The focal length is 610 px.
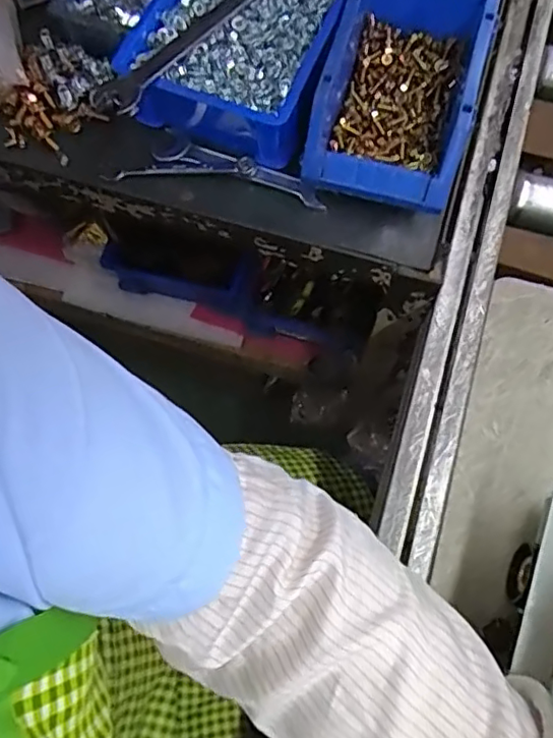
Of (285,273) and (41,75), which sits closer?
(41,75)

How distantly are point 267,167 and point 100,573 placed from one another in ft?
1.196

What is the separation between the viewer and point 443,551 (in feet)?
1.391

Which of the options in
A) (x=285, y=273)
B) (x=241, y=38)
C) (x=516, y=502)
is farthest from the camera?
(x=285, y=273)

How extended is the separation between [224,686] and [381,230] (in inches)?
13.18

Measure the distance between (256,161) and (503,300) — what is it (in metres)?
0.226

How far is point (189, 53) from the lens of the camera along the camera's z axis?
0.461m

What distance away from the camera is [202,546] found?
24.9 centimetres

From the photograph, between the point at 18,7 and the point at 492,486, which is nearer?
the point at 492,486

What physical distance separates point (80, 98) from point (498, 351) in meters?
0.397

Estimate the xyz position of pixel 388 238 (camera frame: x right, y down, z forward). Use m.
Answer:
(0.090, -0.105, 0.480)

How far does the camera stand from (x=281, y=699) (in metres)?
0.290

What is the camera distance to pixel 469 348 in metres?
0.460

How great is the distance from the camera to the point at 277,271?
820 millimetres

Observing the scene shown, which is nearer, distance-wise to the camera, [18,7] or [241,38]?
[241,38]

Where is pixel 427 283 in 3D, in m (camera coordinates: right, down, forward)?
(0.117, -0.067, 0.467)

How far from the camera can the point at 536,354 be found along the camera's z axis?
457mm

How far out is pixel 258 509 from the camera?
279mm

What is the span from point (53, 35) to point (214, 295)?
38.2 centimetres

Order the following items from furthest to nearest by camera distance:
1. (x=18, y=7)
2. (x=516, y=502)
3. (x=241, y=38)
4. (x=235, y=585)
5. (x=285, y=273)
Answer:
(x=285, y=273), (x=18, y=7), (x=241, y=38), (x=516, y=502), (x=235, y=585)

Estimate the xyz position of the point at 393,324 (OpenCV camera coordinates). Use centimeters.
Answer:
(10.8, -4.2, 55.4)

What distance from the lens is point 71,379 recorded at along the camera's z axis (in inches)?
8.02

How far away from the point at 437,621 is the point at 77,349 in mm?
210
